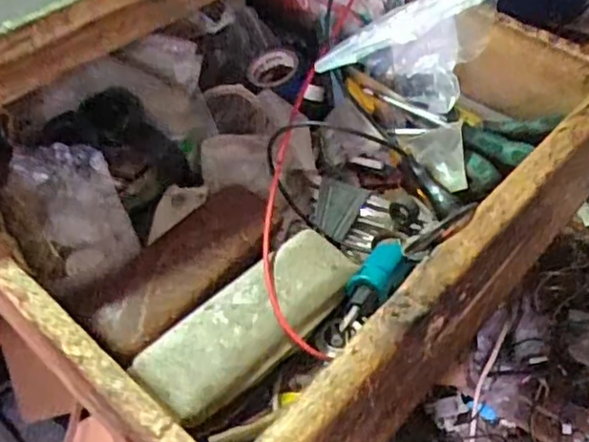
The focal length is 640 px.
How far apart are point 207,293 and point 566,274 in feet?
2.153

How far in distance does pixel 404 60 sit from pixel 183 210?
0.725 feet

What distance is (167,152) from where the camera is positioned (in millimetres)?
477

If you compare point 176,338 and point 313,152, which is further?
point 313,152

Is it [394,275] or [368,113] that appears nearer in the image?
[394,275]

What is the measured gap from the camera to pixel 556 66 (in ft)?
1.563

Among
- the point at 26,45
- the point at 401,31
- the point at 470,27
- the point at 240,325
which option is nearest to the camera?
the point at 26,45

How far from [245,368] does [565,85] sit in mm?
320

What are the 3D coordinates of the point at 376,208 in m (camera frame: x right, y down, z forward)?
(0.064, -0.010, 0.498)

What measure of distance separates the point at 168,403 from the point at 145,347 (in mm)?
39

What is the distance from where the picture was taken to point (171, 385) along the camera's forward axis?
14.25 inches

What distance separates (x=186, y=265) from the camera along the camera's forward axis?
415mm

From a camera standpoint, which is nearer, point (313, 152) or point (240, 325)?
point (240, 325)

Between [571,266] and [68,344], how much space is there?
763 mm

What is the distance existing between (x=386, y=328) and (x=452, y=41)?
1.022 ft

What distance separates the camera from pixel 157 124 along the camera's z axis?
1.538 feet

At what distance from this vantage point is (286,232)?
502mm

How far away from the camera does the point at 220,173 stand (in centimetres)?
46.5

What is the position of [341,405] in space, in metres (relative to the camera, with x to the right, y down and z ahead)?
(0.021, 0.083, 0.292)

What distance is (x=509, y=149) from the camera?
0.481 metres

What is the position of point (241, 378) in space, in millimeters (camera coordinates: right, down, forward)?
(-29, 89, 370)

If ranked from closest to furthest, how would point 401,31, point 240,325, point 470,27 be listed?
point 240,325, point 401,31, point 470,27

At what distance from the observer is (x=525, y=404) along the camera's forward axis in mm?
944
